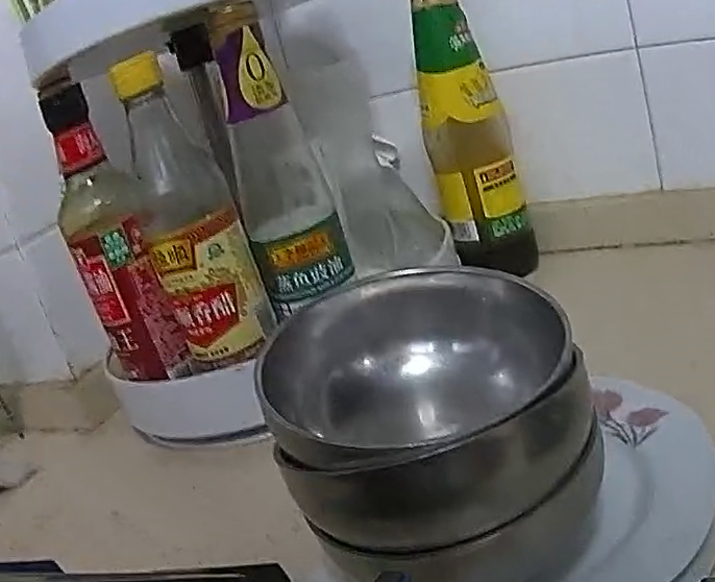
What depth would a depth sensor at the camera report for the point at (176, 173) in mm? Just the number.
480
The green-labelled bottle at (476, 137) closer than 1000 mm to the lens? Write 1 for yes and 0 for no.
1
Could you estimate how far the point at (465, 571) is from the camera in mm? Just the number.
244
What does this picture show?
Three stacked metal bowls sit on a white plate on a counter, with several sauce bottles behind them against a white tiled wall.
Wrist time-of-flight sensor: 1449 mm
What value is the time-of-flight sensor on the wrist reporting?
1449 mm
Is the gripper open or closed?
Can't tell from this view
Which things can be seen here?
Metal bowls, a plate, bottles, a white rack, a counter, wall tiles
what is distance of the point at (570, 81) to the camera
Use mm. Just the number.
620
